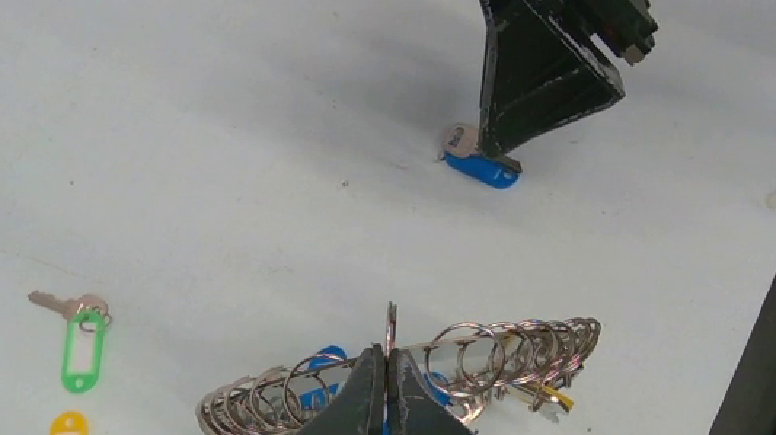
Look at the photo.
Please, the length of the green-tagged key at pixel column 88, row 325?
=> 50 millimetres
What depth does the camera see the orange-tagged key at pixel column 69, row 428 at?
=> 323 millimetres
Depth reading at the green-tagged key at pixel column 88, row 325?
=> 340 millimetres
